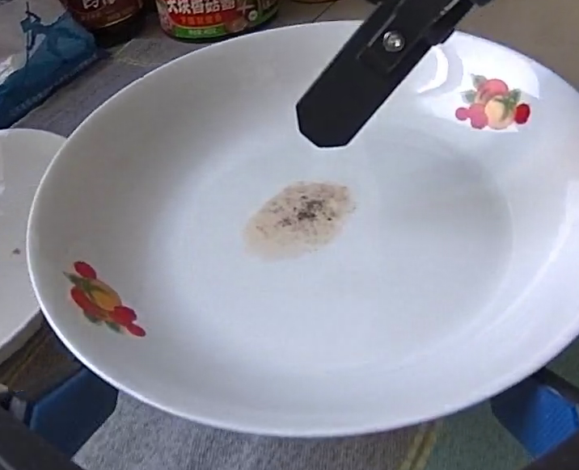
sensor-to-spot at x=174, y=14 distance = 42.8 cm
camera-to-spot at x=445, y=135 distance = 21.2 cm
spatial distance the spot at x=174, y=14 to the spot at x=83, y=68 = 8.0 cm
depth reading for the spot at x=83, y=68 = 41.1 cm
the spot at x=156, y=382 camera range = 12.5 cm
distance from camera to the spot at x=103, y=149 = 19.0 cm
